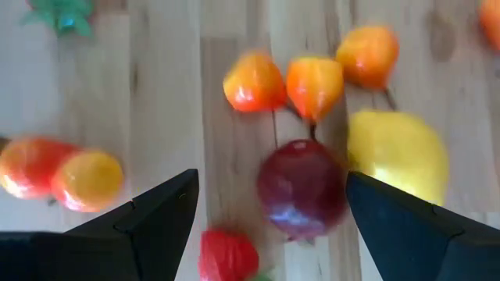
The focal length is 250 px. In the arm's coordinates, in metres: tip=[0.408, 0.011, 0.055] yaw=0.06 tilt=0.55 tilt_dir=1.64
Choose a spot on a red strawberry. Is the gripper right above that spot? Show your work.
Red strawberry: pixel (228, 254)
Where the gripper would land: (273, 186)
Error right in the picture ~ -0.022 m
Error up in the picture ~ -0.033 m
Picture right, in the arm's axes = (cos(yaw), sin(yaw)) = (cos(0.06), sin(0.06)) = (0.998, 0.060)
Picture up, in the arm's axes = (-sin(yaw), cos(yaw)) = (-0.060, 0.998)
Move = error right * picture right + error up * picture up = -0.022 * (0.998, 0.060) + (-0.033) * (-0.060, 0.998) = (-0.020, -0.034) m
New position = tip + move = (0.408, 0.011) + (-0.020, -0.034) = (0.388, -0.023) m
Length of the move = sqrt((-0.020)**2 + (-0.034)**2) = 0.039 m
Lined up (within 0.02 m)? 0.039 >= 0.02, so no
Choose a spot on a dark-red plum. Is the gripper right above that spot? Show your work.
Dark-red plum: pixel (303, 187)
Where the gripper would land: (273, 186)
Error right in the picture ~ 0.013 m
Error up in the picture ~ -0.001 m
Picture right, in the arm's axes = (cos(yaw), sin(yaw)) = (cos(0.06), sin(0.06)) = (0.998, 0.060)
Picture up, in the arm's axes = (-sin(yaw), cos(yaw)) = (-0.060, 0.998)
Move = error right * picture right + error up * picture up = 0.013 * (0.998, 0.060) + (-0.001) * (-0.060, 0.998) = (0.013, 0.000) m
New position = tip + move = (0.408, 0.011) + (0.013, 0.000) = (0.421, 0.011) m
Length of the move = sqrt(0.013**2 + 0.000**2) = 0.013 m
Lined up (within 0.02 m)? 0.013 < 0.02, so yes
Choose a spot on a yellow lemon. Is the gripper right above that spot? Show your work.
Yellow lemon: pixel (398, 156)
Where the gripper would land: (273, 186)
Error right in the picture ~ 0.058 m
Error up in the picture ~ 0.014 m
Picture right, in the arm's axes = (cos(yaw), sin(yaw)) = (cos(0.06), sin(0.06)) = (0.998, 0.060)
Picture up, in the arm's axes = (-sin(yaw), cos(yaw)) = (-0.060, 0.998)
Move = error right * picture right + error up * picture up = 0.058 * (0.998, 0.060) + 0.014 * (-0.060, 0.998) = (0.057, 0.017) m
New position = tip + move = (0.408, 0.011) + (0.057, 0.017) = (0.465, 0.028) m
Length of the move = sqrt(0.057**2 + 0.017**2) = 0.059 m
Lined up (within 0.02 m)? 0.059 >= 0.02, so no
